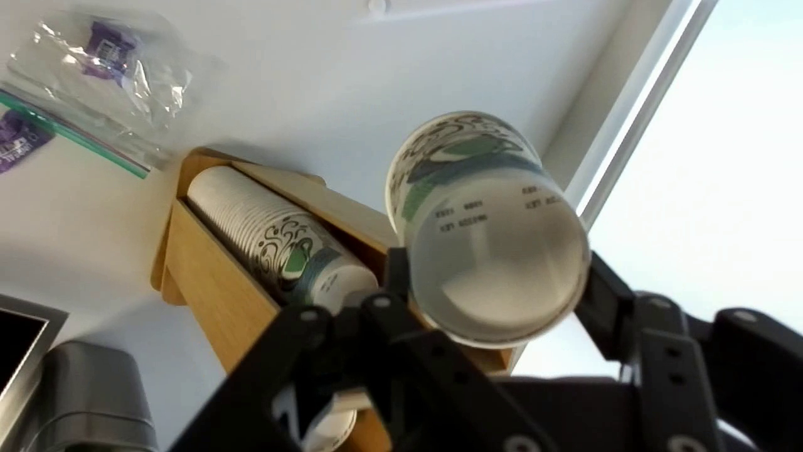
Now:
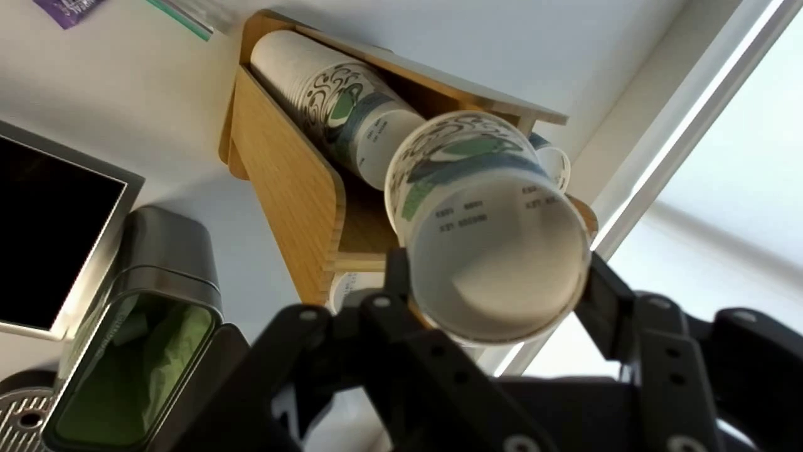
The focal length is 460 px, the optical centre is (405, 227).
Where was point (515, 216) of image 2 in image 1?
moved
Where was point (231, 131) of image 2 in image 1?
[166, 259]
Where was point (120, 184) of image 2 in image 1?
[40, 322]
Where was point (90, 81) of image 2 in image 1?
[16, 222]
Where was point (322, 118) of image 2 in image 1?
[276, 269]
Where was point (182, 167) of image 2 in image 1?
[110, 298]
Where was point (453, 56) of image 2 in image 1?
[374, 176]
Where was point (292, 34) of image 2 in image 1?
[230, 172]
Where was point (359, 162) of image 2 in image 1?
hidden
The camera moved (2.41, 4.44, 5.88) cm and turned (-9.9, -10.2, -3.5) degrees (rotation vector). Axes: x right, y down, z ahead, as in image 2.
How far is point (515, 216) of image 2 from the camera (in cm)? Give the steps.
Same point in image 1: it moved, so can't triangulate
Depth by eye ≈ 14.7 cm
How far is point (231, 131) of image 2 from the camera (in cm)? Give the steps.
Same point in image 1: (166, 259)
Lens distortion: small
Without the rotation = (166, 259) rotated by (9.9, 10.2, 3.5) degrees = (262, 168)
Parallax in y = 168 − 131 = 37 px
Pixels from centre = 168 − 227 = -59 px
Depth = (focal length × move down − pixels from centre × move ahead) / parallax = (460 × 4.44 − (-59) × 5.88) / 37 = (2042.4 − (-346.92)) / 37 = 2389.32 / 37 = 64.6 cm
